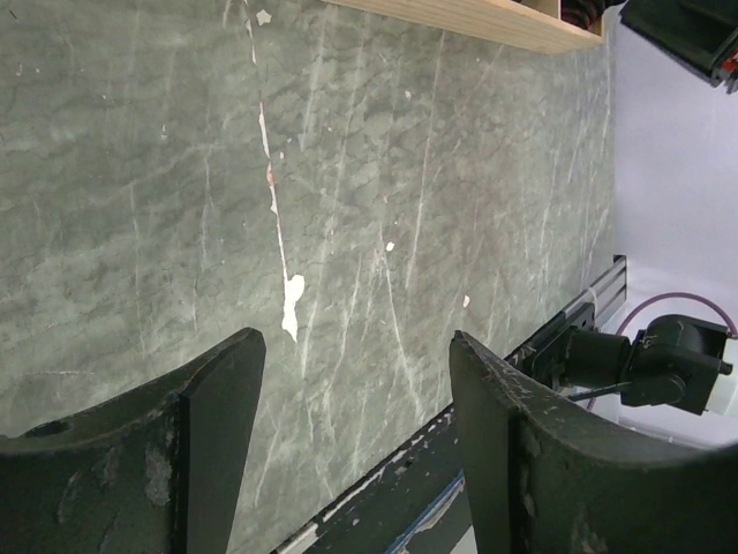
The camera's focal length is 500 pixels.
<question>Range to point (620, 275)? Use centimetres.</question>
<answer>It's roughly 74.6 centimetres from the lens.</answer>
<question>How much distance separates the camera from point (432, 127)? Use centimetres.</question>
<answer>Close to 33.4 centimetres.</answer>
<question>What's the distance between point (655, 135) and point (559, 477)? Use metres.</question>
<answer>0.765 metres or so.</answer>
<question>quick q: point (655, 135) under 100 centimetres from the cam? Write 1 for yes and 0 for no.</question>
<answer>1</answer>
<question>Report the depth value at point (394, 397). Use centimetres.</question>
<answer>I'd say 32.4 centimetres.</answer>
